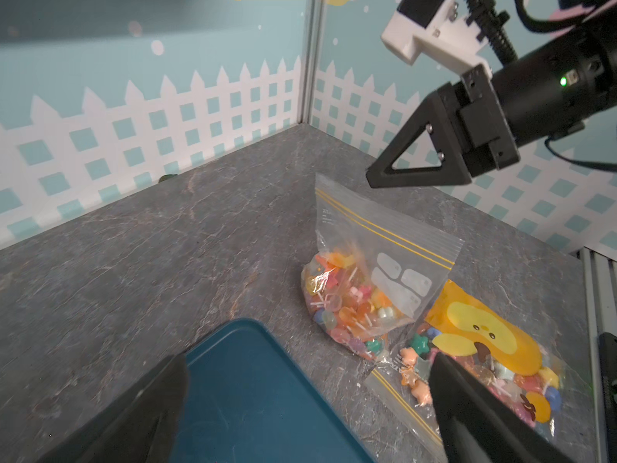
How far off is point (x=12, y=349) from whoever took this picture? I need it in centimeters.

Approx. 27.7 cm.

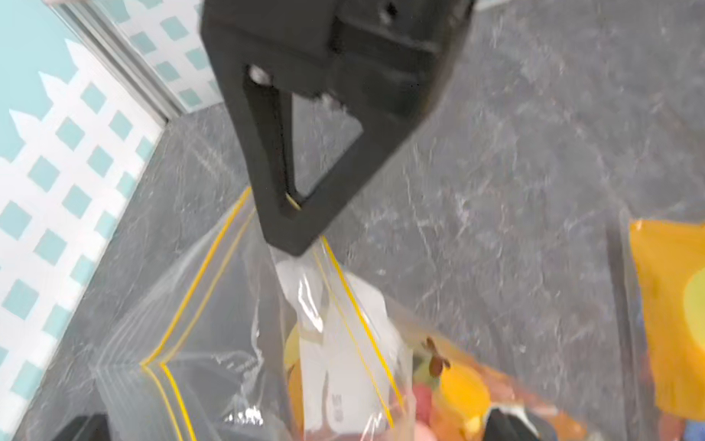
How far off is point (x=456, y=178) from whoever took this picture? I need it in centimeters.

Approx. 39.4 cm.

